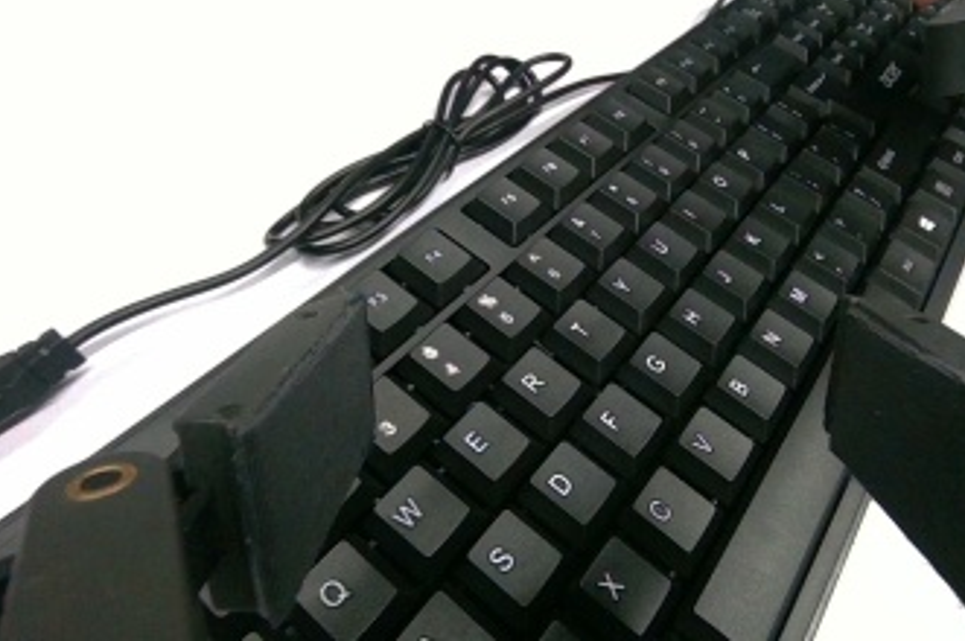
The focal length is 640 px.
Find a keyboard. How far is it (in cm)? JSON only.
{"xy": [607, 493], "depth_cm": 12.9}
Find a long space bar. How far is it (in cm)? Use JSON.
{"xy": [765, 560], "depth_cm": 12.7}
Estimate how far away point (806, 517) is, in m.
0.14
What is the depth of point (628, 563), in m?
0.12
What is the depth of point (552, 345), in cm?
15.2
